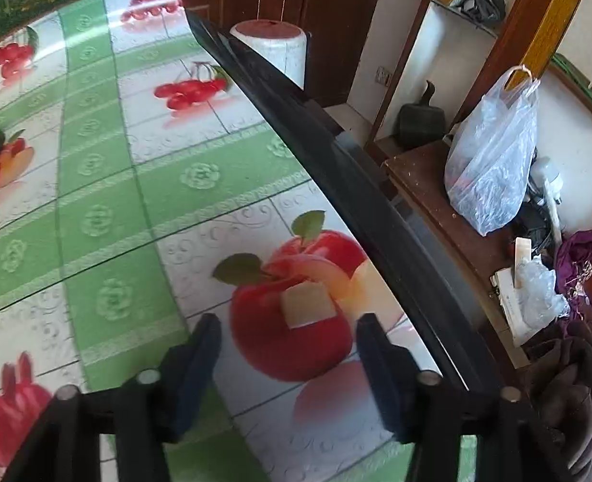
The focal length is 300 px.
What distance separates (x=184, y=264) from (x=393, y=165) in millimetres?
753

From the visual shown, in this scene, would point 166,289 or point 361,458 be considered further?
point 166,289

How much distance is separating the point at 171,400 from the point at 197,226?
3.85 inches

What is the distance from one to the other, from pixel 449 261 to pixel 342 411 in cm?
10.3

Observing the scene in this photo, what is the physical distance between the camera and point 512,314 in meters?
0.58

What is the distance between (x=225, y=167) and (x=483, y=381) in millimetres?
192

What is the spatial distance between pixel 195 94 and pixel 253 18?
1029mm

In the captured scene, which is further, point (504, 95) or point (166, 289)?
point (504, 95)

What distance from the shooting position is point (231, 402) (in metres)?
0.11

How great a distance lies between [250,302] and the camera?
13.2 centimetres

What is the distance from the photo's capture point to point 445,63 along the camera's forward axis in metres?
0.86

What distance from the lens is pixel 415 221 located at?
6.55 inches

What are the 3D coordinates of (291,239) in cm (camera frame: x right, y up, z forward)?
(-0.2, 0.1, 15.1)

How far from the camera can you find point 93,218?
0.14m

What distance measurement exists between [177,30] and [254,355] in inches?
13.75

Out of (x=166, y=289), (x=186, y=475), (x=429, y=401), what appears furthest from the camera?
(x=166, y=289)

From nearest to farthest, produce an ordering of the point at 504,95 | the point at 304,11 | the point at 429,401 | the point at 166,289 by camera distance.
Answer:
the point at 429,401
the point at 166,289
the point at 504,95
the point at 304,11

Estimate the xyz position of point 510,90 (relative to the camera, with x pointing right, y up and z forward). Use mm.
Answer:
(559, 388, 539)

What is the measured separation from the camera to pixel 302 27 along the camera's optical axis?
0.94 metres

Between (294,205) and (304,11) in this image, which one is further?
(304,11)

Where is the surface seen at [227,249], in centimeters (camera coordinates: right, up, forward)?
(-3.4, -0.4, 14.3)

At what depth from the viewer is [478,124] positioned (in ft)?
1.98

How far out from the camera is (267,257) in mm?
144
